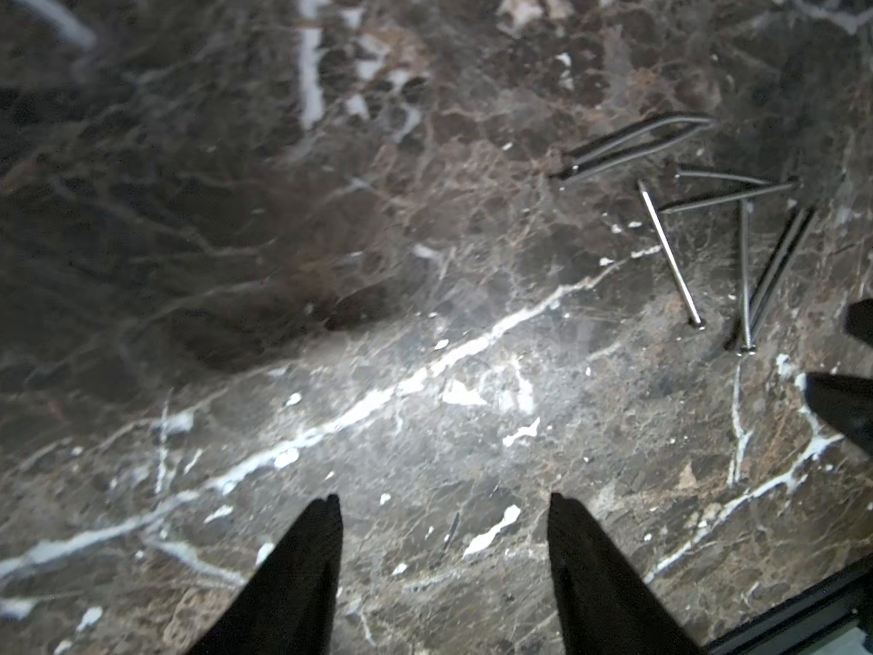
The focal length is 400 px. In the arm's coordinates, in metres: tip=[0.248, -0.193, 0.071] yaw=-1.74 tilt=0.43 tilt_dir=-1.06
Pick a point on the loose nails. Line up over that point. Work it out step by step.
Loose nails: at (667, 250)
Where the gripper would land: (395, 405)
Gap right in the picture ≈ 0.121 m
Gap up in the picture ≈ 0.050 m
Picture right, in the arm's axes = (cos(yaw), sin(yaw)) = (cos(-1.74), sin(-1.74)) = (-0.168, -0.986)
Picture up, in the arm's axes = (-sin(yaw), cos(yaw)) = (0.986, -0.168)
Move = gap right × picture right + gap up × picture up = 0.121 × (-0.168, -0.986) + 0.050 × (0.986, -0.168) = (0.029, -0.128) m
Goal = tip + move = (0.248, -0.193) + (0.029, -0.128) = (0.277, -0.321) m
Length of the move = √(0.029² + (-0.128)²) = 0.131 m
Lined up before the move (within 0.02 m)? 0.131 ≥ 0.02, so no
